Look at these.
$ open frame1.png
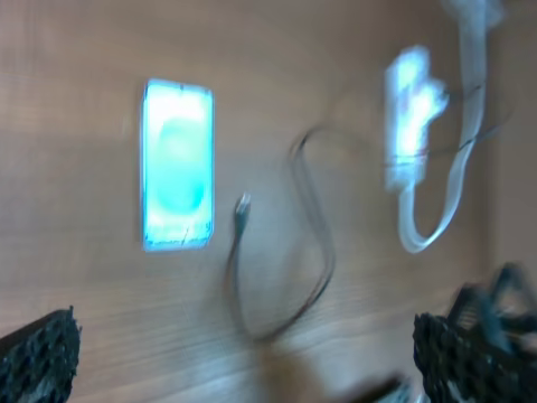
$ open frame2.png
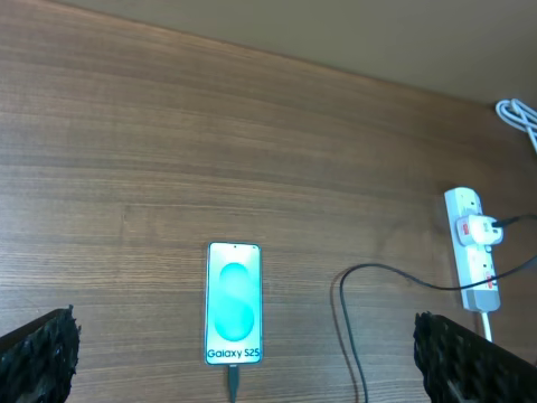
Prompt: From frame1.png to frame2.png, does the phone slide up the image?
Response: no

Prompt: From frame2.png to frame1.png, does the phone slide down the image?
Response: no

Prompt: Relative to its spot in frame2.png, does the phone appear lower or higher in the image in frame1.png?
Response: higher

